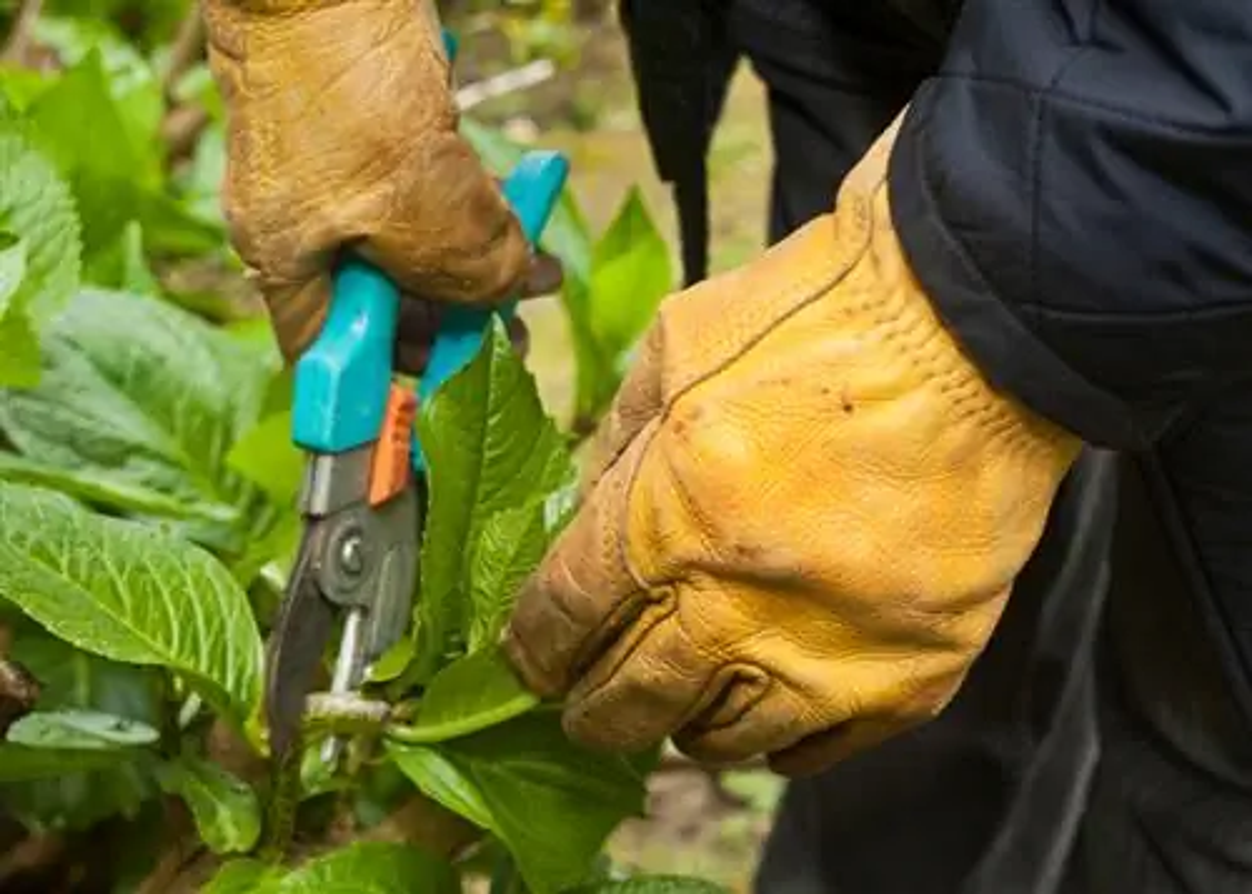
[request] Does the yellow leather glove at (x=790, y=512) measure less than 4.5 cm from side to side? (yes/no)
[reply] No
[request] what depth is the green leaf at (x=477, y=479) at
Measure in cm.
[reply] Roughly 98.1 cm
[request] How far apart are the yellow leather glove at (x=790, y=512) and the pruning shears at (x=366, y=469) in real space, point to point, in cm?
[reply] Roughly 15.4 cm
